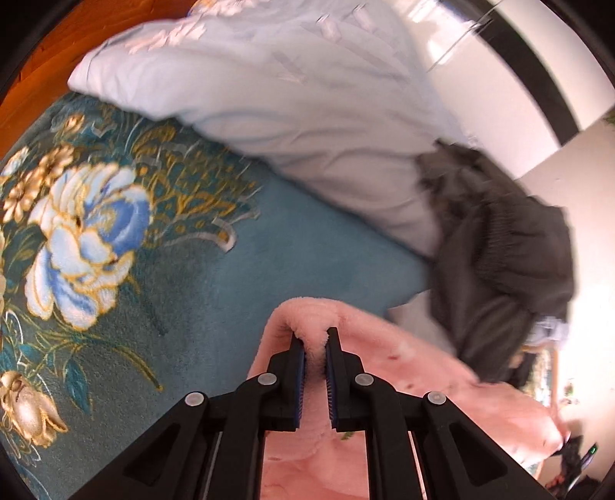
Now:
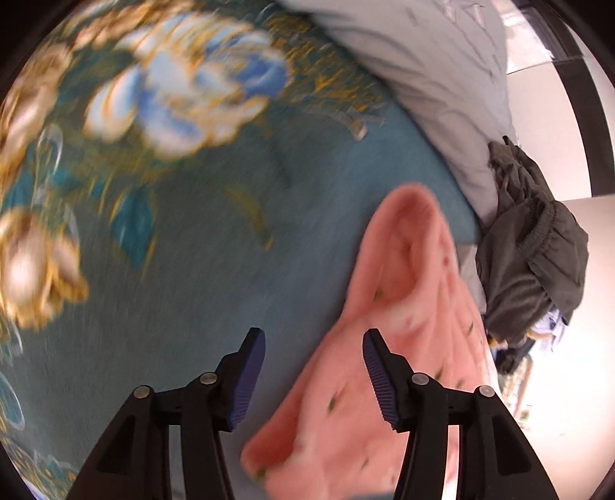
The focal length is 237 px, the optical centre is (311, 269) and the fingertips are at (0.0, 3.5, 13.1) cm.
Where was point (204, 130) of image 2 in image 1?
[96, 299]
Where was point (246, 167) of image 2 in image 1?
[129, 324]
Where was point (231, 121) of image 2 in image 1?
[112, 283]
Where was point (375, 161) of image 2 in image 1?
[250, 265]
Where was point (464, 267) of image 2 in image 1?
[406, 324]
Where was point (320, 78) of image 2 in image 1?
[182, 196]
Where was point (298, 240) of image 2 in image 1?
[183, 376]
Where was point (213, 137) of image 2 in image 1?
[103, 303]
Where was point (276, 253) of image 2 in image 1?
[168, 391]
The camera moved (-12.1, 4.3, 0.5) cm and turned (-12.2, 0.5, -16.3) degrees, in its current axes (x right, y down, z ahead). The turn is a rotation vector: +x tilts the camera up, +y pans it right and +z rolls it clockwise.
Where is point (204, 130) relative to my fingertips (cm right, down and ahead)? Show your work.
Same point in image 1: (96, 299)
Lens distortion: too large to triangulate
Depth ≈ 14.4 cm
Right of the camera ≈ -8.1 cm
Down from the camera ≈ -10.6 cm
Offset = (right, down, depth) - fingertips = (-8.1, -10.6, 14.4) - (0.0, 3.5, 13.1) = (-8.1, -14.1, 1.3) cm
Between the fingers? no
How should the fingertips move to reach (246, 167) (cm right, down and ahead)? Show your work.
Same point in image 1: (129, 324)
Lens distortion: too large to triangulate
Depth ≈ 16.0 cm
Right of the camera ≈ -4.8 cm
Down from the camera ≈ -7.6 cm
Offset = (right, down, depth) - fingertips = (-4.8, -7.6, 16.0) - (0.0, 3.5, 13.1) = (-4.8, -11.1, 2.9) cm
Between the fingers? no
